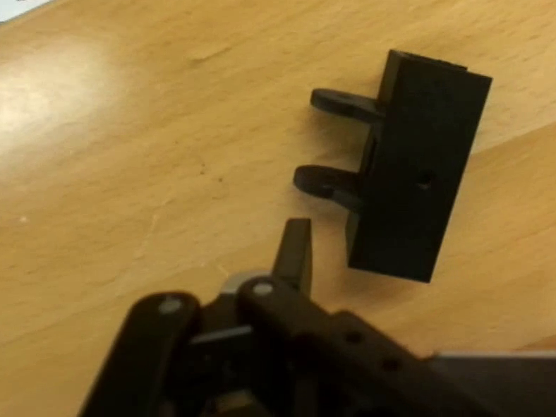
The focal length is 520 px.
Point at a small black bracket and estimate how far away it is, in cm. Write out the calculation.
Position in the image: (422, 116)
Opposite edges: (348, 262), (412, 54)
Size in pixels = √((412 - 348)² + (262 - 54)²) = 218 px
Physical size ≈ 7.6 cm
Distance = focal length × physical size / size in pixels = 520 × 7.6 / 218 = 18.1 cm
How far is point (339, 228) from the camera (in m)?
0.218
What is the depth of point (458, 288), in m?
0.229
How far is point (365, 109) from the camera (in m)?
0.181
